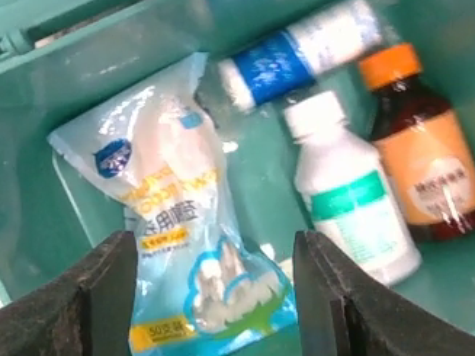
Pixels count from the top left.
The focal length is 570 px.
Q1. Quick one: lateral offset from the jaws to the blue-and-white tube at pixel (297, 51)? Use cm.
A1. Right 3.7 cm.

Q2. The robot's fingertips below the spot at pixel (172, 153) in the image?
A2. Yes.

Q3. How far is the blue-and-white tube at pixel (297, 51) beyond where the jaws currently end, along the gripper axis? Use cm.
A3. 14.6 cm.

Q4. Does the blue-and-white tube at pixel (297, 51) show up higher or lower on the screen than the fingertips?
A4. Higher.

